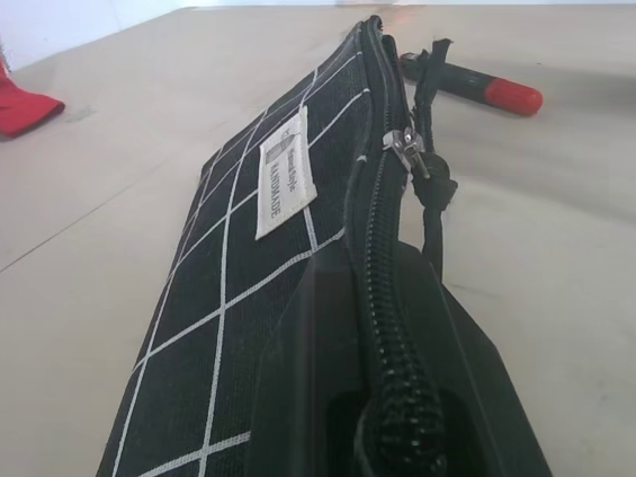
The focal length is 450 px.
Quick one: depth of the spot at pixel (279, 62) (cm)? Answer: 44.6 cm
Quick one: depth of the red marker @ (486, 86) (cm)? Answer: 29.3 cm
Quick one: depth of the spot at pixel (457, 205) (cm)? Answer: 21.6 cm
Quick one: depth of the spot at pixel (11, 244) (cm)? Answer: 25.5 cm
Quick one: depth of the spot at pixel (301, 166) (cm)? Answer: 15.5 cm
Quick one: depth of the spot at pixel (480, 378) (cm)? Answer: 6.3 cm
